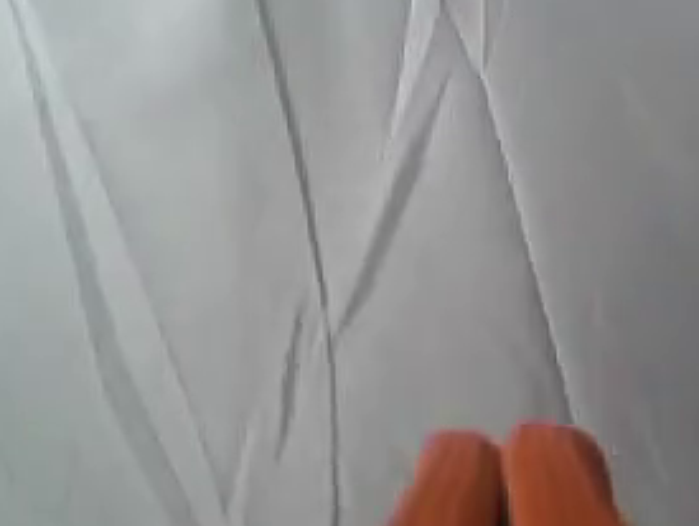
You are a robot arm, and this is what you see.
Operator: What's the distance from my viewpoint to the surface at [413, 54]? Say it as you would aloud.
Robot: seventy centimetres
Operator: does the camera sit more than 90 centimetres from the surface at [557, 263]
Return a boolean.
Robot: false
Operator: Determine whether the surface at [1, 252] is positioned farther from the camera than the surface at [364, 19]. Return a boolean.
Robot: true
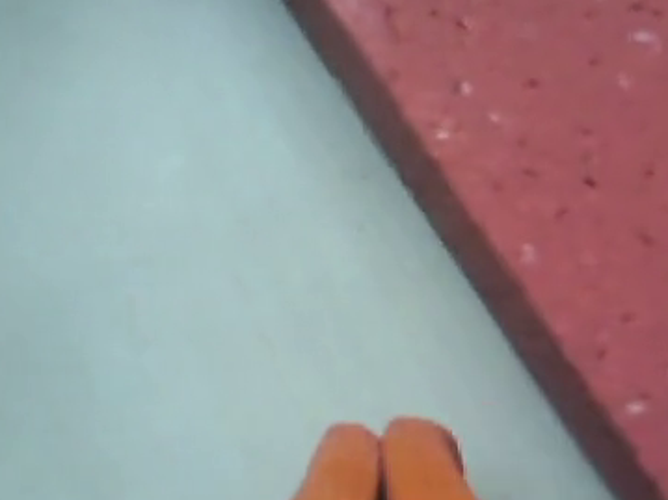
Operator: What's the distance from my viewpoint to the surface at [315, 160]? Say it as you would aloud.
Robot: sixteen centimetres
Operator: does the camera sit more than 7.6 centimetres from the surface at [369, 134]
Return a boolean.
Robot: true
